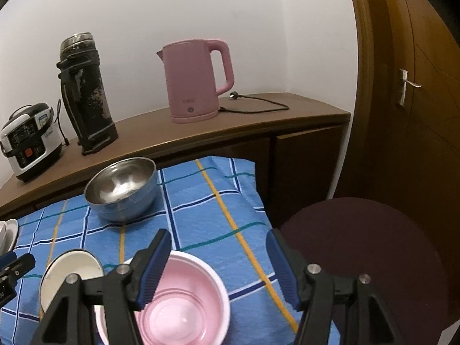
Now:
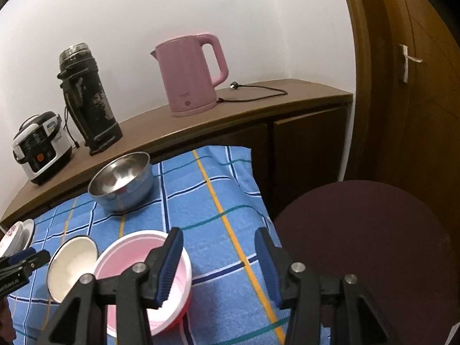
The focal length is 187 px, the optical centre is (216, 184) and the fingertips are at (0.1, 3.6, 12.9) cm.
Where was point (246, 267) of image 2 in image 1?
[267, 286]
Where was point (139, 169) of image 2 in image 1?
[141, 176]
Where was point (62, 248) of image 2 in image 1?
[56, 262]
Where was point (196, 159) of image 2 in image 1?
[201, 170]
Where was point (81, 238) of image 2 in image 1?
[78, 252]
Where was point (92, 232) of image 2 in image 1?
[87, 243]
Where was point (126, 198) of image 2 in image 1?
[128, 209]
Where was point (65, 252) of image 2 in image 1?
[59, 266]
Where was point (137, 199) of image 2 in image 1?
[141, 210]
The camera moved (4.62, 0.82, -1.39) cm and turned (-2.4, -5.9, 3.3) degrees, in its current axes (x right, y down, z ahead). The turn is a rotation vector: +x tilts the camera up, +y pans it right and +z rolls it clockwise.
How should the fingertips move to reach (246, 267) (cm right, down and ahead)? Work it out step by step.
Same point in image 1: (267, 286)
Lens distortion: too large to triangulate
Estimated depth ≈ 18.3 cm
Right of the camera ≈ 3.2 cm
Down from the camera ≈ 8.8 cm
Offset = (right, down, depth) − fingertips = (3.2, 8.8, 18.3) − (0.1, 3.6, 12.9) = (3.1, 5.2, 5.4) cm
Would the fingertips close on that exact spot? no
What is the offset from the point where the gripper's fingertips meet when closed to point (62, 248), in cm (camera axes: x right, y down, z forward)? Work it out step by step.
Same point in image 1: (56, 262)
Lens distortion: too large to triangulate
Estimated depth ≈ 18.6 cm
Right of the camera ≈ -22.0 cm
Down from the camera ≈ 9.1 cm
Offset = (right, down, depth) − fingertips = (-22.0, 9.1, 18.6) − (0.1, 3.6, 12.9) = (-22.1, 5.5, 5.7) cm
Would the fingertips close on that exact spot? no
